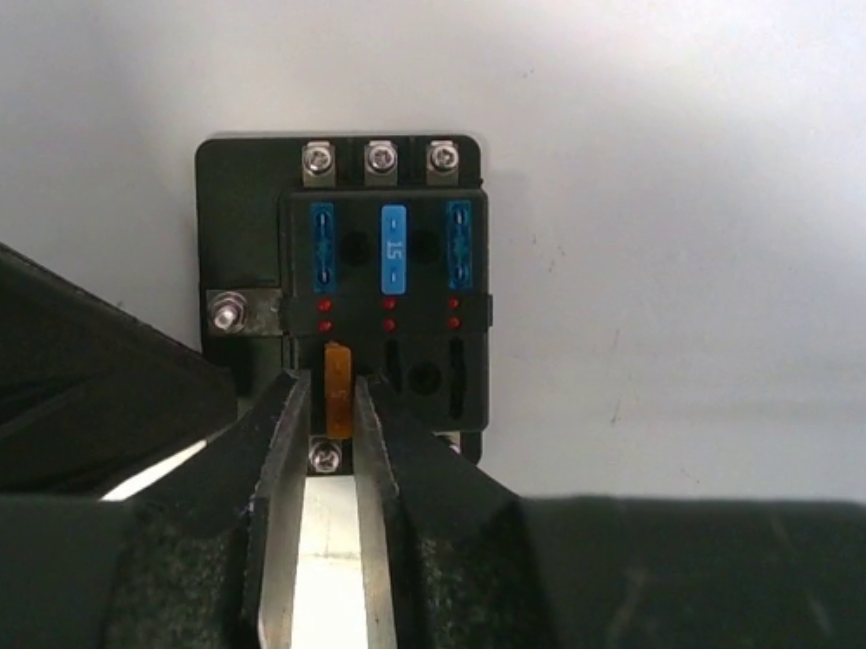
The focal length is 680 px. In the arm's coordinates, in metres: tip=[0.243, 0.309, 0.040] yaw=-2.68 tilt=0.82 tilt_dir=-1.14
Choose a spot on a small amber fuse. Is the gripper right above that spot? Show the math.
Small amber fuse: pixel (335, 360)
Spot straight below the gripper: (317, 387)
Offset right in the image ≈ 0.004 m
Offset up in the image ≈ 0.006 m
Image right, in the arm's axes = (cos(yaw), sin(yaw)) = (cos(-2.68), sin(-2.68)) = (-0.895, -0.445)
Image up, in the arm's axes = (-sin(yaw), cos(yaw)) = (0.445, -0.895)
Move = offset right * image right + offset up * image up = 0.004 * (-0.895, -0.445) + 0.006 * (0.445, -0.895) = (-0.001, -0.007) m
Target = tip + move = (0.243, 0.309) + (-0.001, -0.007) = (0.242, 0.302) m
Distance to move = sqrt((-0.001)^2 + (-0.007)^2) = 0.007 m
Lined up (within 0.02 m)? 0.007 < 0.02, so yes
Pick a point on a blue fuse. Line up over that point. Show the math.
Blue fuse: pixel (394, 214)
Spot straight below the gripper: (317, 387)
Offset right in the image ≈ 0.017 m
Offset up in the image ≈ 0.038 m
Image right, in the arm's axes = (cos(yaw), sin(yaw)) = (cos(-2.68), sin(-2.68)) = (-0.895, -0.445)
Image up, in the arm's axes = (-sin(yaw), cos(yaw)) = (0.445, -0.895)
Move = offset right * image right + offset up * image up = 0.017 * (-0.895, -0.445) + 0.038 * (0.445, -0.895) = (0.002, -0.042) m
Target = tip + move = (0.243, 0.309) + (0.002, -0.042) = (0.245, 0.267) m
Distance to move = sqrt(0.002^2 + (-0.042)^2) = 0.042 m
Lined up already (within 0.02 m)? 0.042 >= 0.02, so no
